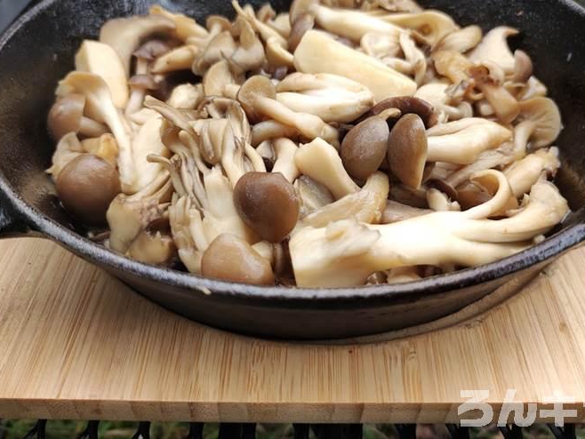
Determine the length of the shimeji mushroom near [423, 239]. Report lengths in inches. It measures roughly 2.9 inches.
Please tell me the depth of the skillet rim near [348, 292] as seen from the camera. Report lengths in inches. It's 8.2 inches away.
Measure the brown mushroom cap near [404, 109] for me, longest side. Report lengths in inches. Looks like 0.9 inches.
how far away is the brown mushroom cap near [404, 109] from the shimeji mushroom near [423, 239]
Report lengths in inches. About 1.8 inches apart.
